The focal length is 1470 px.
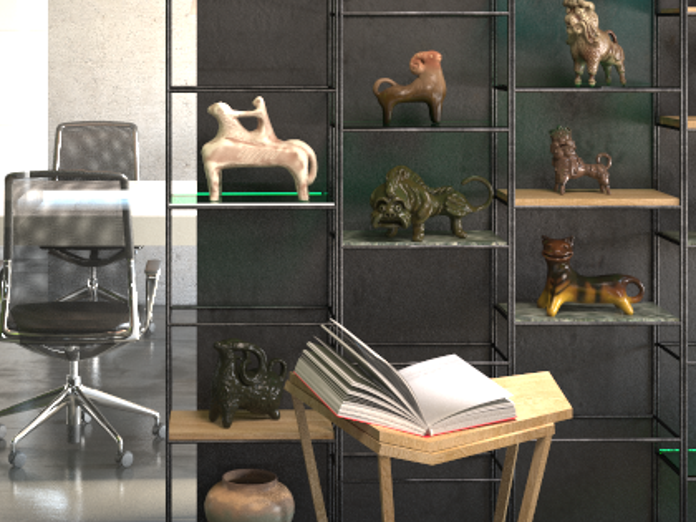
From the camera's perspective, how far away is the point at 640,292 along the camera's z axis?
4487mm

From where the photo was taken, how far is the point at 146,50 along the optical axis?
4.47 metres

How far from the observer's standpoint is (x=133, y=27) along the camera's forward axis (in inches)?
175

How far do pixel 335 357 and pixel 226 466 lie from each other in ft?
2.61

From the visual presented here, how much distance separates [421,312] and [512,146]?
2.09 ft

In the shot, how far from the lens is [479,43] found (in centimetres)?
449

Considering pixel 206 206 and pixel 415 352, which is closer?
pixel 206 206

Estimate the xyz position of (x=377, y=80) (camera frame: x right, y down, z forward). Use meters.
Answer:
(0.09, -0.55, 4.48)

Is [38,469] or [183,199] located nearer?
[183,199]

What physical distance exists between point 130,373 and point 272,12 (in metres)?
1.21

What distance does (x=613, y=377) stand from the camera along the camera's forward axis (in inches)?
185

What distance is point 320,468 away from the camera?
4.65 metres

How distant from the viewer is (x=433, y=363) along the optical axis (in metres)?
4.17

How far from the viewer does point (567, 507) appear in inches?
186

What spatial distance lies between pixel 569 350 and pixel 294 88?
1166 millimetres

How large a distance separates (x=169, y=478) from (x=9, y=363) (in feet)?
1.99

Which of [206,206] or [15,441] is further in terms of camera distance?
[15,441]

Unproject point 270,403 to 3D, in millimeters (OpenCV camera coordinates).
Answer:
(-231, 415, 4444)

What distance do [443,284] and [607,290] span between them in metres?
0.49

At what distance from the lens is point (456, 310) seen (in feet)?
15.1

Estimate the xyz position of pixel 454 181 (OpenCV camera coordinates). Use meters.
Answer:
(0.33, -0.25, 4.55)
